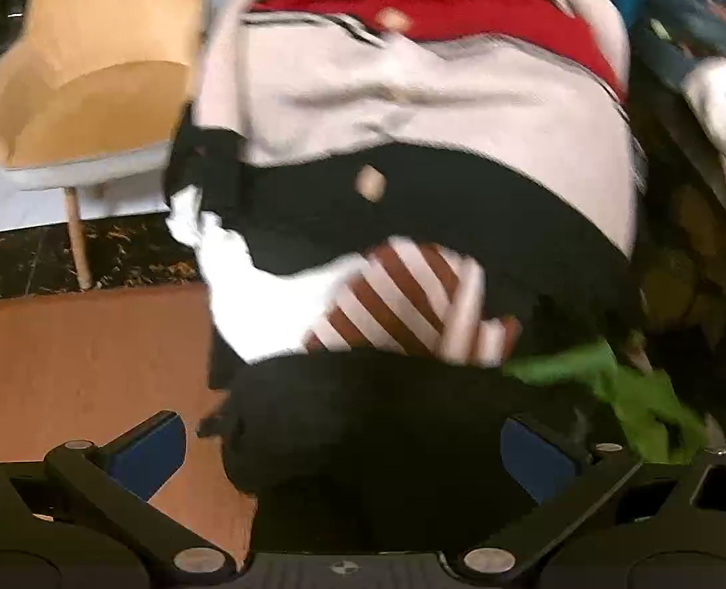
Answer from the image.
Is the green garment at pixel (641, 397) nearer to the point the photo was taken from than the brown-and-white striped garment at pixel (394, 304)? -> No
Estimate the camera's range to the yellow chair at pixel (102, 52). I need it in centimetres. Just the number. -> 93.0
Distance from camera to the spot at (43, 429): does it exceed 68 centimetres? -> Yes
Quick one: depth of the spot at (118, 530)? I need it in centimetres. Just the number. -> 6.3
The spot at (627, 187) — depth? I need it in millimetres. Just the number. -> 407
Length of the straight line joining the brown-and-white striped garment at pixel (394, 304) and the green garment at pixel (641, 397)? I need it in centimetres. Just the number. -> 31.0
